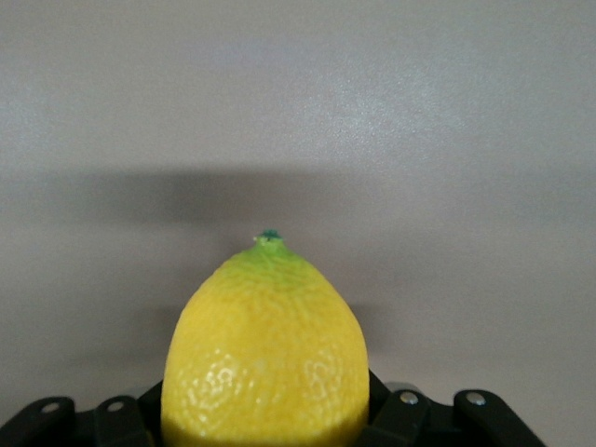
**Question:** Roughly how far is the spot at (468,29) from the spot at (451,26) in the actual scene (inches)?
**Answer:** 0.3in

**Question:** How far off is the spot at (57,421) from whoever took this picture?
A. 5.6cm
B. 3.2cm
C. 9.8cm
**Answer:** C.

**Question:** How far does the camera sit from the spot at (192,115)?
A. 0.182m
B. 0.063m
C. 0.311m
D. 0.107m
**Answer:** A.

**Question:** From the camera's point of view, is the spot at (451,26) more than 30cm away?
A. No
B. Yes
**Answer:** A.

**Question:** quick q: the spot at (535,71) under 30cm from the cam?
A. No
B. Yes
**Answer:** B.

